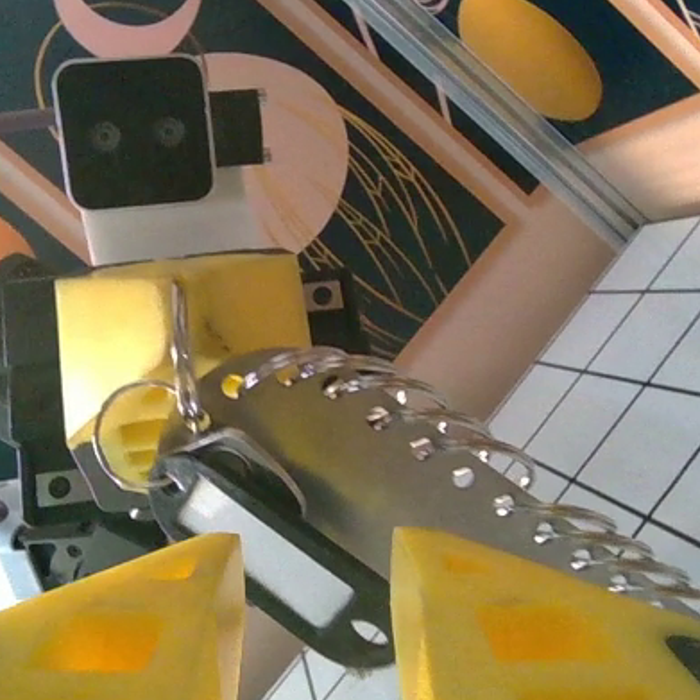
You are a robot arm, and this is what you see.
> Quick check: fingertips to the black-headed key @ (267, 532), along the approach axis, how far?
20 mm.
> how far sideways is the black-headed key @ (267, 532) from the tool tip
8 mm to the left.
